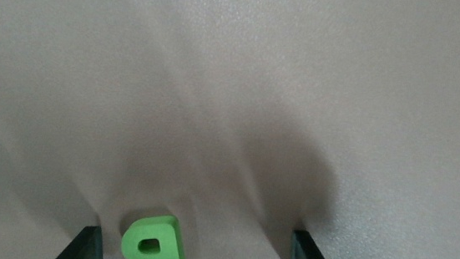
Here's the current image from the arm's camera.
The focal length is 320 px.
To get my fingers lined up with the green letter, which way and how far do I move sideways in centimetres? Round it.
About 2 centimeters to the left, I think.

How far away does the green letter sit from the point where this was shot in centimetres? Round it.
It's about 14 centimeters away.

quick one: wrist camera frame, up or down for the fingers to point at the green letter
It's up.

